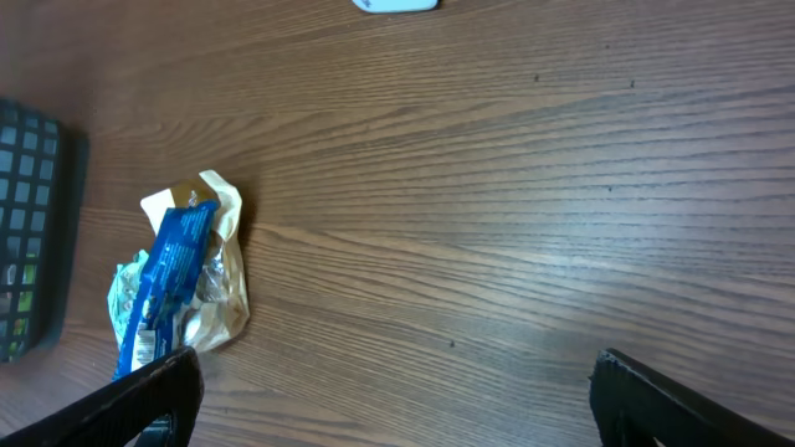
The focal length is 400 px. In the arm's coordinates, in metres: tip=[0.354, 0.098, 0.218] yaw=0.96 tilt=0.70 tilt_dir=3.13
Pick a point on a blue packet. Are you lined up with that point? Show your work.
Blue packet: pixel (172, 267)
Where the gripper would land if lowered vertically: (527, 306)
Gap right in the picture ≈ -0.308 m
Gap up in the picture ≈ 0.028 m
Picture right, in the arm's axes = (cos(yaw), sin(yaw)) = (cos(0.96), sin(0.96)) = (0.574, 0.819)
Picture up, in the arm's axes = (-sin(yaw), cos(yaw)) = (-0.819, 0.574)
Move = gap right · picture right + gap up · picture up = -0.308 · (0.574, 0.819) + 0.028 · (-0.819, 0.574) = (-0.200, -0.236) m
Goal = tip + move = (0.354, 0.098) + (-0.200, -0.236) = (0.154, -0.138) m
Distance to move = √((-0.200)² + (-0.236)²) = 0.309 m
Lined up (within 0.02 m)? 0.309 ≥ 0.02, so no
